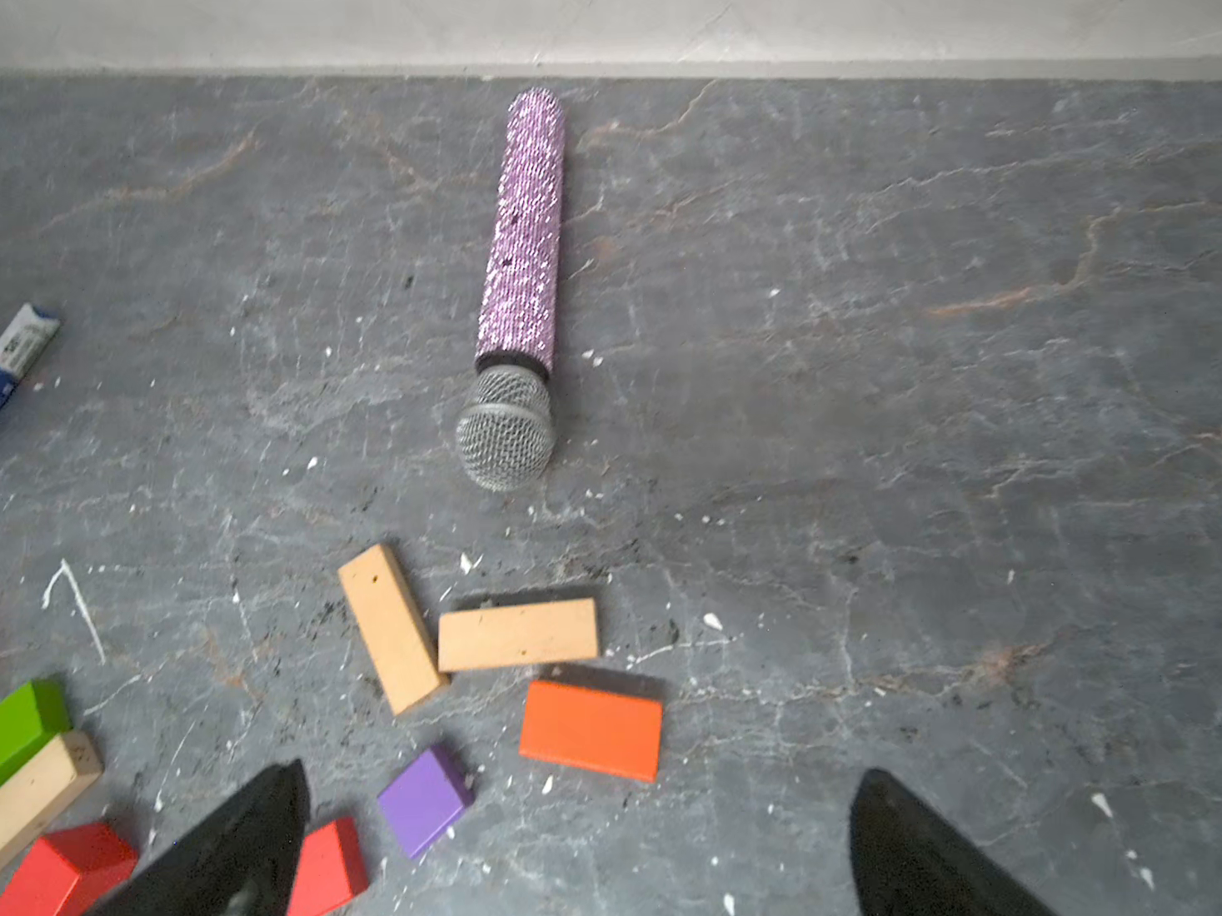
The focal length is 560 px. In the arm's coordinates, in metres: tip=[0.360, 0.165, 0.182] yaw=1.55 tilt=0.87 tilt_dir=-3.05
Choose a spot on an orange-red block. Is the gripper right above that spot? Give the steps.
Orange-red block: pixel (591, 730)
Going straight down, the gripper lands at: (622, 748)
Gap right in the picture ≈ -0.013 m
Gap up in the picture ≈ 0.007 m
Picture right, in the arm's axes = (cos(yaw), sin(yaw)) = (cos(1.55), sin(1.55)) = (0.021, 1.000)
Picture up, in the arm's axes = (-sin(yaw), cos(yaw)) = (-1.000, 0.021)
Move = gap right * picture right + gap up * picture up = -0.013 * (0.021, 1.000) + 0.007 * (-1.000, 0.021) = (-0.007, -0.013) m
Goal = tip + move = (0.360, 0.165) + (-0.007, -0.013) = (0.353, 0.152) m
Length of the move = sqrt((-0.007)^2 + (-0.013)^2) = 0.015 m
Lined up (within 0.02 m)? 0.015 < 0.02, so yes
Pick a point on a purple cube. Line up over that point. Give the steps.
Purple cube: pixel (425, 799)
Going straight down, the gripper lands at: (622, 748)
Gap right in the picture ≈ -0.087 m
Gap up in the picture ≈ -0.019 m
Picture right, in the arm's axes = (cos(yaw), sin(yaw)) = (cos(1.55), sin(1.55)) = (0.021, 1.000)
Picture up, in the arm's axes = (-sin(yaw), cos(yaw)) = (-1.000, 0.021)
Move = gap right * picture right + gap up * picture up = -0.087 * (0.021, 1.000) + (-0.019) * (-1.000, 0.021) = (0.017, -0.087) m
Goal = tip + move = (0.360, 0.165) + (0.017, -0.087) = (0.377, 0.078) m
Length of the move = sqrt(0.017^2 + (-0.087)^2) = 0.089 m
Lined up to begin with (within 0.02 m)? 0.089 >= 0.02, so no
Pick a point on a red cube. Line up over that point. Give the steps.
Red cube: pixel (331, 873)
Going straight down, the gripper lands at: (622, 748)
Gap right in the picture ≈ -0.125 m
Gap up in the picture ≈ -0.045 m
Picture right, in the arm's axes = (cos(yaw), sin(yaw)) = (cos(1.55), sin(1.55)) = (0.021, 1.000)
Picture up, in the arm's axes = (-sin(yaw), cos(yaw)) = (-1.000, 0.021)
Move = gap right * picture right + gap up * picture up = -0.125 * (0.021, 1.000) + (-0.045) * (-1.000, 0.021) = (0.042, -0.126) m
Goal = tip + move = (0.360, 0.165) + (0.042, -0.126) = (0.402, 0.039) m
Length of the move = sqrt(0.042^2 + (-0.126)^2) = 0.133 m
Lined up to begin with (within 0.02 m)? 0.133 >= 0.02, so no
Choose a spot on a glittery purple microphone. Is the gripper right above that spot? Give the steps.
Glittery purple microphone: pixel (503, 425)
Going straight down, the gripper lands at: (622, 748)
Gap right in the picture ≈ -0.049 m
Gap up in the picture ≈ 0.131 m
Picture right, in the arm's axes = (cos(yaw), sin(yaw)) = (cos(1.55), sin(1.55)) = (0.021, 1.000)
Picture up, in the arm's axes = (-sin(yaw), cos(yaw)) = (-1.000, 0.021)
Move = gap right * picture right + gap up * picture up = -0.049 * (0.021, 1.000) + 0.131 * (-1.000, 0.021) = (-0.132, -0.046) m
Goal = tip + move = (0.360, 0.165) + (-0.132, -0.046) = (0.228, 0.119) m
Length of the move = sqrt((-0.132)^2 + (-0.046)^2) = 0.140 m
Lined up (within 0.02 m)? 0.140 >= 0.02, so no
